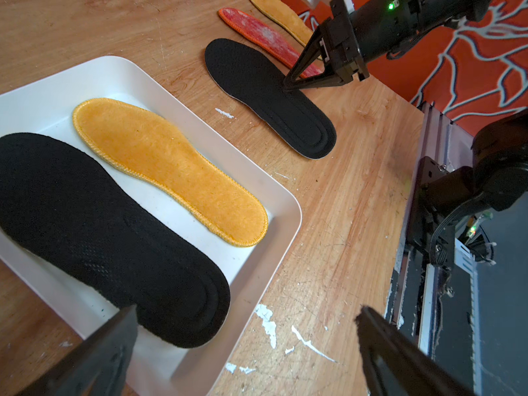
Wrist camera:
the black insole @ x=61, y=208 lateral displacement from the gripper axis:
14.7 centimeters left
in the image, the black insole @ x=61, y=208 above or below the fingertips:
above
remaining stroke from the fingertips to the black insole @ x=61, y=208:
9.1 centimeters
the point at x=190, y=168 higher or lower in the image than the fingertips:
higher
